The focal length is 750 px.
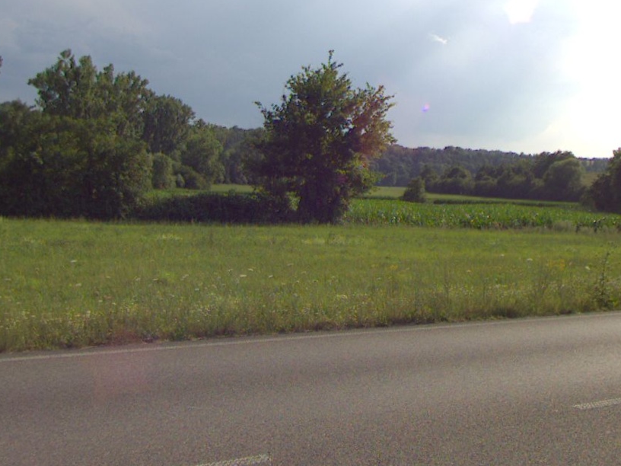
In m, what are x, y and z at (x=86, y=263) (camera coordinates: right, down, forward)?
(-4.24, 0.55, 14.07)

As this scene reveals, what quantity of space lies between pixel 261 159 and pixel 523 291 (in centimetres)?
3114

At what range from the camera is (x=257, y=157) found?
4290 cm

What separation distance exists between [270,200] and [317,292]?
100ft

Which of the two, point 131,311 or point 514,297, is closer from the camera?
point 131,311

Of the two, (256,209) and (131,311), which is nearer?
(131,311)

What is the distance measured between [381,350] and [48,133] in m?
32.8

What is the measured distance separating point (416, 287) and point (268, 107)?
31934 millimetres

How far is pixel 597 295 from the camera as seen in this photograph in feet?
44.1

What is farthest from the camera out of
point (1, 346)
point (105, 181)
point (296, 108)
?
point (296, 108)

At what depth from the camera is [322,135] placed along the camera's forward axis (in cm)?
4469

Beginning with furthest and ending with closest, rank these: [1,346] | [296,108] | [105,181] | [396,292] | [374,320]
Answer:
[296,108] → [105,181] → [396,292] → [374,320] → [1,346]

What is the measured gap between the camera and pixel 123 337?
8.37 meters

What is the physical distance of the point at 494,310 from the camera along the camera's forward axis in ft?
38.0

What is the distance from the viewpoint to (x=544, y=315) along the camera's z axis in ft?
36.7

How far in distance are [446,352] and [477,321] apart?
2.44 m

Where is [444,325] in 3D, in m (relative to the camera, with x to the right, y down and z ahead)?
(1.77, 1.17, 9.95)

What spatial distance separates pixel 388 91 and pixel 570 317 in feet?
109

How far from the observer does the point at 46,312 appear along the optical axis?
860 centimetres

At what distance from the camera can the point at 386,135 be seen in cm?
4230

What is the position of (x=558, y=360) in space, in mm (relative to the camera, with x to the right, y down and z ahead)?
(2558, 1257, 7815)

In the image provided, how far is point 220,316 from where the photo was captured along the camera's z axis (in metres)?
9.41

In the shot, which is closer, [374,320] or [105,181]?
[374,320]
